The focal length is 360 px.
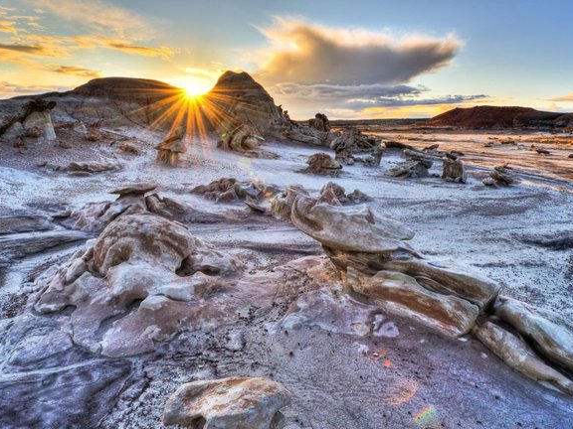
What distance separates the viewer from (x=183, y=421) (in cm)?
346

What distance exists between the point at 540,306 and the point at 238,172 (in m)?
16.0

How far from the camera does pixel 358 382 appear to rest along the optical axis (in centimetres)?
446

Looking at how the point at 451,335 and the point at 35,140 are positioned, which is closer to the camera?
the point at 451,335

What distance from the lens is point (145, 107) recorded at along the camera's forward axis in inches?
1376

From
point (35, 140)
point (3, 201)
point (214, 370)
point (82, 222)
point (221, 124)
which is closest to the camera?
point (214, 370)

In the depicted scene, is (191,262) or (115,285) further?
(191,262)

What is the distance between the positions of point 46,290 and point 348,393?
556cm

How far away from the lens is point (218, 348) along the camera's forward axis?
201 inches

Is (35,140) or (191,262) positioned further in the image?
(35,140)

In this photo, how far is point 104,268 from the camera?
6.78 m

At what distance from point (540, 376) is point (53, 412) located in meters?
5.77

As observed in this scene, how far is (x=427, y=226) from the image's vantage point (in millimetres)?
11513

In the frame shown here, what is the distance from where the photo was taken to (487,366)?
15.4 ft

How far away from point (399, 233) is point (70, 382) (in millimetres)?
5307

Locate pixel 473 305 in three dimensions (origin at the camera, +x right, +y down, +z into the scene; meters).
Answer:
(2.77, 1.35, 5.29)

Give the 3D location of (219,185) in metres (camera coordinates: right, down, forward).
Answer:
(-2.74, -1.21, 14.93)

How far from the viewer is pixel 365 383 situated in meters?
4.44

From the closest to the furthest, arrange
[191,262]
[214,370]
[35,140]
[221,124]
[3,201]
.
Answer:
[214,370] < [191,262] < [3,201] < [35,140] < [221,124]

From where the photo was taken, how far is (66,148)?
20181 millimetres

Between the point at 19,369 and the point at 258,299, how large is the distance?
343cm

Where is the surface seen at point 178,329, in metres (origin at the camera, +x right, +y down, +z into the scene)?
(-1.59, 1.70, 5.41)

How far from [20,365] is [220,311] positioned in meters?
2.65
